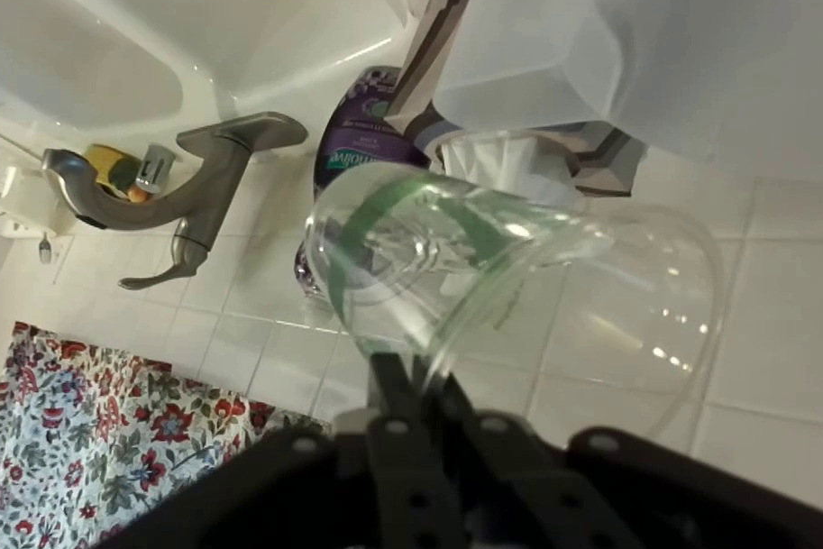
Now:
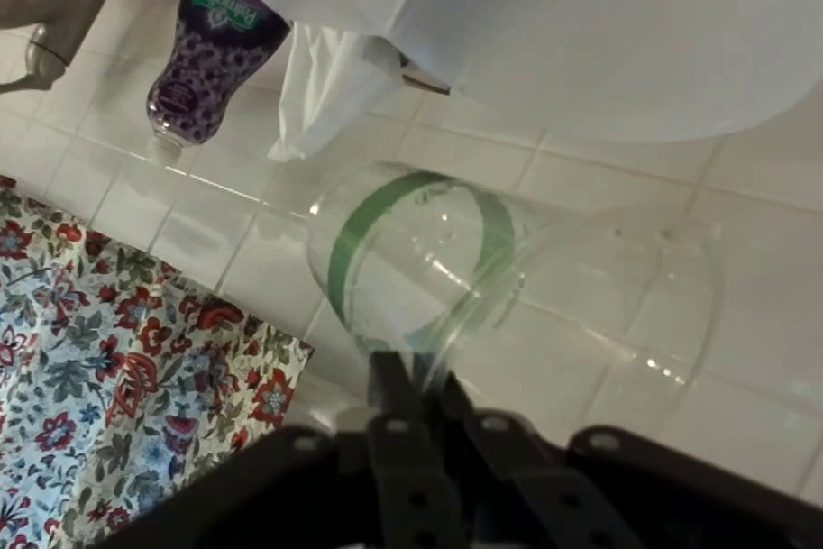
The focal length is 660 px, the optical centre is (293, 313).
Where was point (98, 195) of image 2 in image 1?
[249, 368]
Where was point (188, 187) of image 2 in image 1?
[341, 345]
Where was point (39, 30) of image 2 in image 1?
[181, 223]
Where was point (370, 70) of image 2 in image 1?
[543, 182]
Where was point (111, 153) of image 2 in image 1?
[257, 325]
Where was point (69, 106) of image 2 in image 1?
[212, 289]
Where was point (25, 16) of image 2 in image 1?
[169, 213]
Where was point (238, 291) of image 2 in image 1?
hidden
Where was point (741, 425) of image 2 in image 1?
out of view
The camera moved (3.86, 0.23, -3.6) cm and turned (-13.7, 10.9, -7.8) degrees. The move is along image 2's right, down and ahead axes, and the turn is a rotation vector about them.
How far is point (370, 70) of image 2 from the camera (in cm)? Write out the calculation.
Match in image 1: (543, 182)
Lens distortion: small
With the camera's turn undone = (543, 182) rotated by (13.7, -10.9, 7.8) degrees = (446, 48)
Parallax in x = 446 − 370 = 76 px
Pixels from centre = 446 − 293 = 153 px
Depth = (focal length × move right − pixels from centre × move ahead) / parallax = (660 × 3.86 − 153 × (-3.6)) / 76 = (2547.6 − (-550.8)) / 76 = 3098.4 / 76 = 40.8 cm
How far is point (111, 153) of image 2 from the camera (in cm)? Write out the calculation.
Match in image 1: (257, 325)
Lens distortion: small
With the camera's turn undone = (257, 325) rotated by (13.7, -10.9, 7.8) degrees = (135, 148)
Parallax in x = 135 − 111 = 24 px
Pixels from centre = 135 − 293 = -158 px
Depth = (focal length × move right − pixels from centre × move ahead) / parallax = (660 × 3.86 − (-158) × (-3.6)) / 24 = (2547.6 − 568.8) / 24 = 1978.8 / 24 = 82.5 cm
